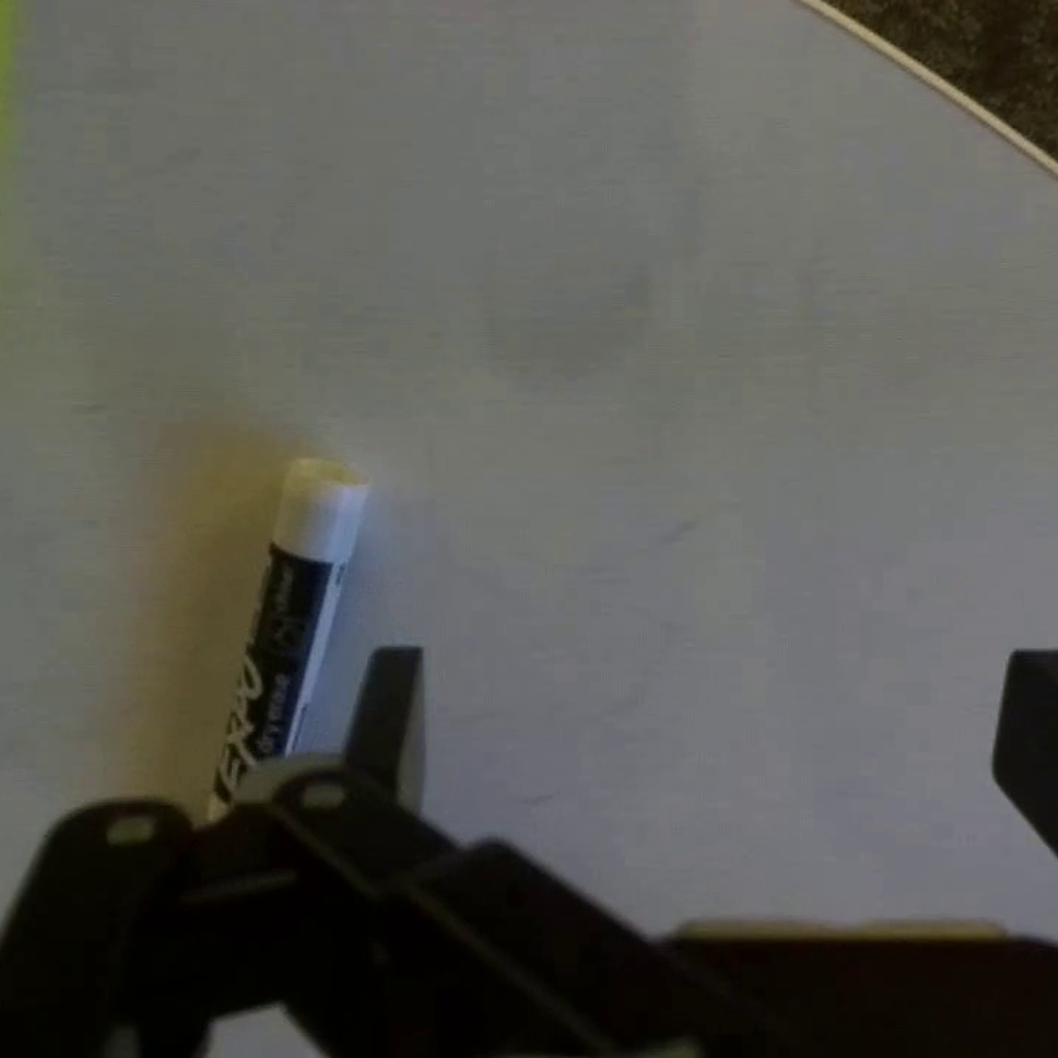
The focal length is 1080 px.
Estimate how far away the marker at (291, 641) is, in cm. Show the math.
Physical span ≈ 1.7 cm
Opposite edges: (250, 632), (324, 649)
Span in the image = √((324 - 250)² + (649 - 632)²) = 76 px
Distance from the camera = focal length · physical span / span in the image = 1080 · 1.7 / 76 = 24.2 cm
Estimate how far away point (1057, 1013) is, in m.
0.09
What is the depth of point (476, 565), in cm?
25.1
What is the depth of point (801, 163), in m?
0.22
